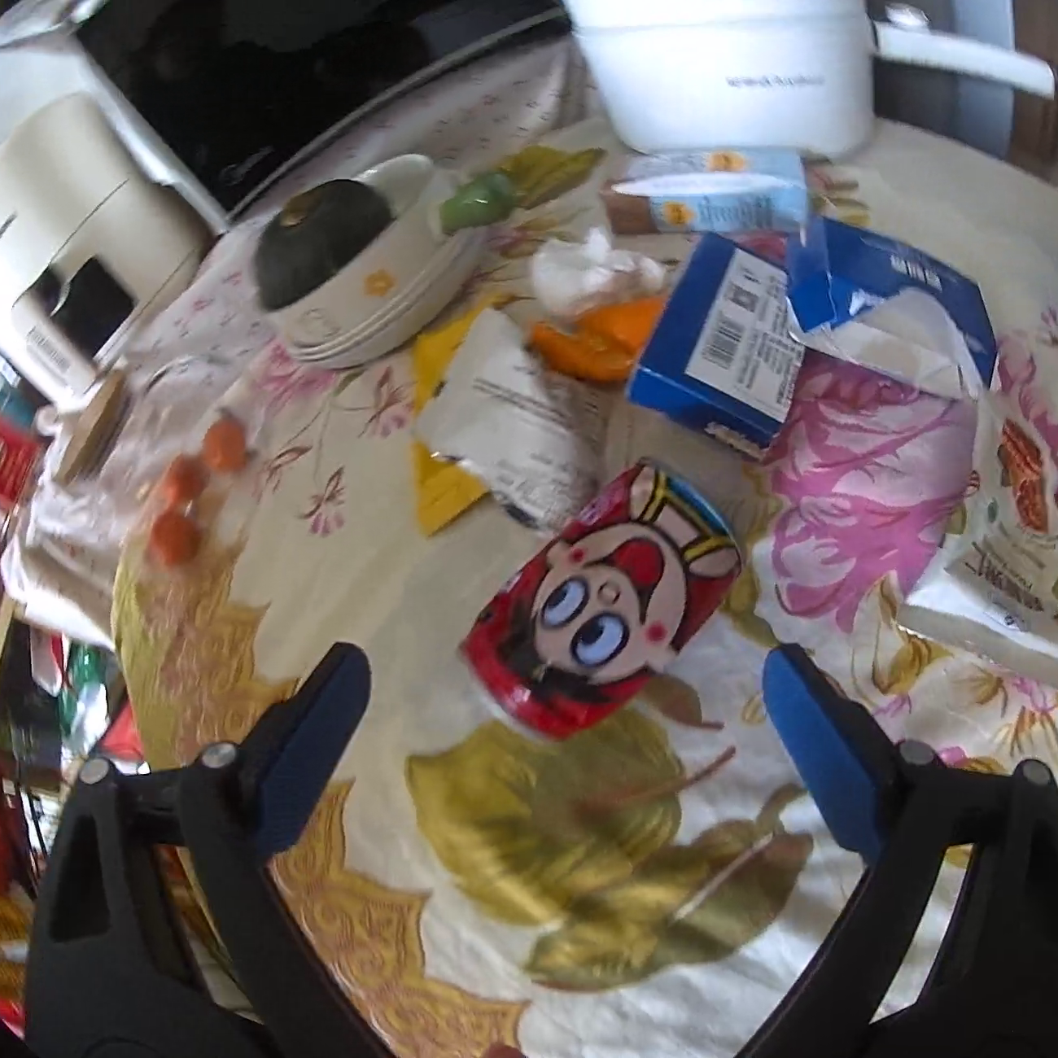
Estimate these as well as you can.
Distance of the torn blue tissue box @ <895, 302> from the lens in cm?
Answer: about 15.6 cm
Which is the closer of the two, the milk carton @ <708, 192> or the flowered tablecloth @ <504, 855>?
Answer: the flowered tablecloth
Depth to the dark squash @ <342, 237>, please. (Unit: cm)
Answer: about 23.4 cm
How wide does the hand have to open to take the white packet @ <513, 424> in cm?
Answer: about 5.2 cm
Give the 3D distance separating the red cartoon can @ <610, 595> and the milk carton @ <708, 192>. (Unit: cm)
Answer: about 22.6 cm
Where along the depth axis is the red cartoon can @ <610, 595>, counting from the camera in cm?
Answer: about 13.2 cm
Distance between the torn blue tissue box @ <895, 302> and the tissue wad @ <586, 261> please
(Unit: cm)
Answer: about 14.3 cm
